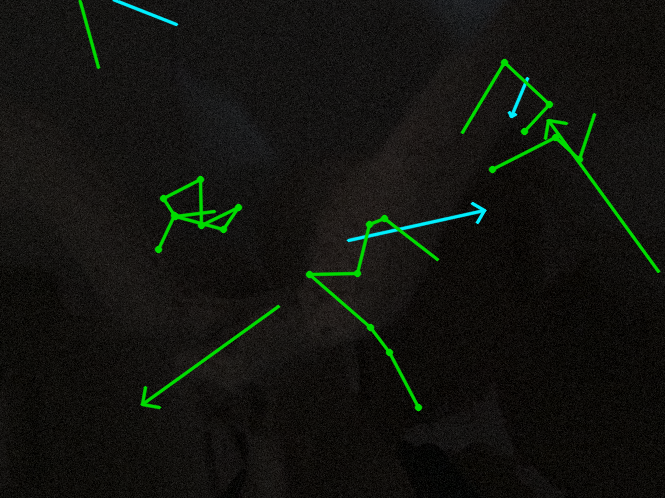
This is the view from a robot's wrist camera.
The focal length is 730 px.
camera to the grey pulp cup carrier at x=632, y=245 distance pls Somewhere near 13.0 centimeters.
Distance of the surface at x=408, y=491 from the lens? I'd estimate 7.7 centimeters.
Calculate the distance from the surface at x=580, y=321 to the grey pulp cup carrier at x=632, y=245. Roughly 1.8 centimeters in a straight line.
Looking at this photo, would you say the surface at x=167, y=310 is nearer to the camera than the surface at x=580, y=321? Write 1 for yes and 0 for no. 1
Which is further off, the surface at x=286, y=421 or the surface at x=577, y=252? Probably the surface at x=577, y=252.
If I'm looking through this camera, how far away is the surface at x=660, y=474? I'd estimate 12.9 centimeters.
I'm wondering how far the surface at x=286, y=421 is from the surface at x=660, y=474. About 8.7 centimeters, straight-line.
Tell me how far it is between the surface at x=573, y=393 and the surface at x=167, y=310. Roughly 9.2 centimeters in a straight line.
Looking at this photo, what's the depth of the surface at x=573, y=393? The camera is 13.7 centimeters from the surface at x=573, y=393.
